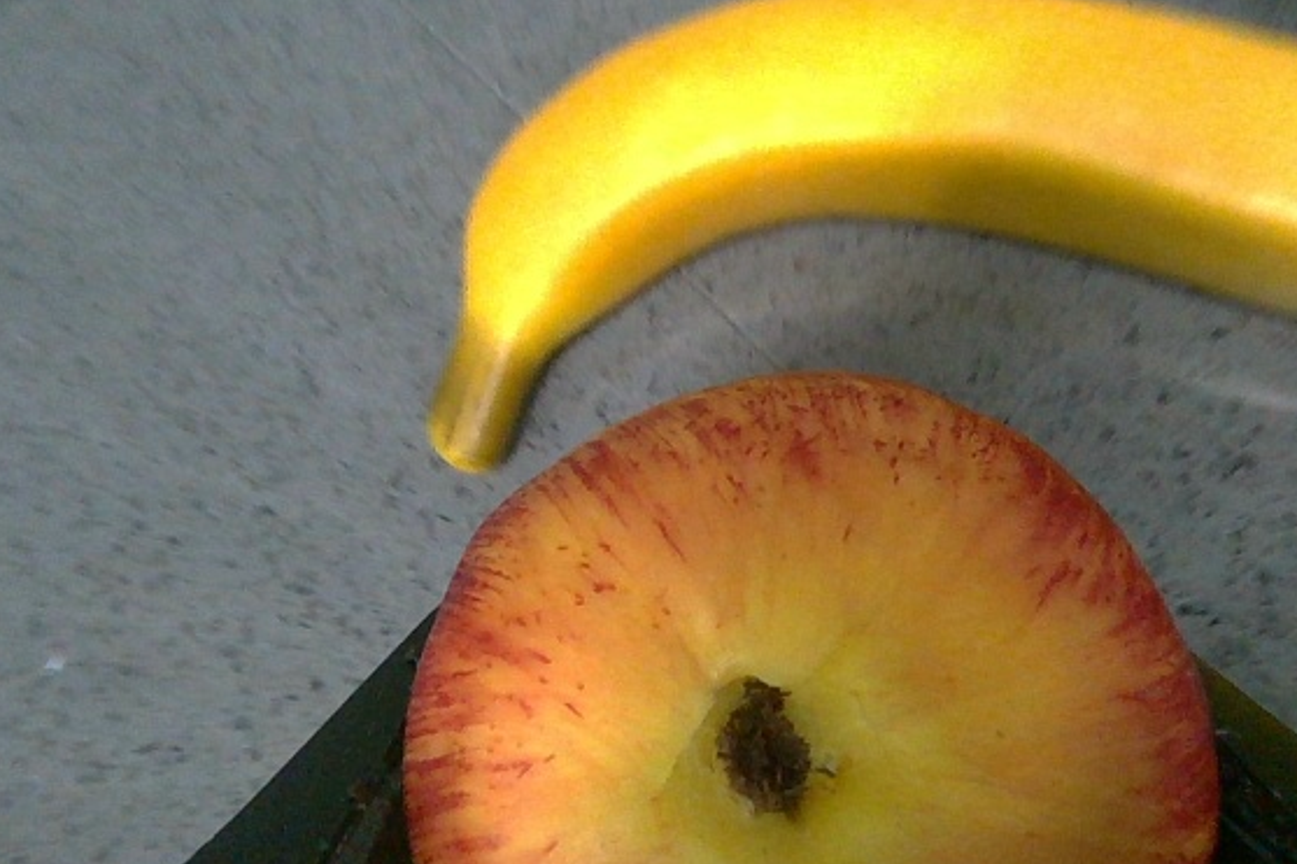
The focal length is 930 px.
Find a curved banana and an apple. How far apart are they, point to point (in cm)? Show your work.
Curved banana: pixel (1235, 161), depth ≈ 13.6 cm
Apple: pixel (802, 674), depth ≈ 6.4 cm
Gap in the image plane ≈ 9.2 cm
Depth gap = 13.6 - 6.4 = 7.2 cm
Total distance = √(gap in the image plane² + depth gap²) = √(9.2² + 7.2²) = 11.7 cm
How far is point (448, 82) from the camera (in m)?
0.222
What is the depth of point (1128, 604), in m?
0.066
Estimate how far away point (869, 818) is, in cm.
6.1
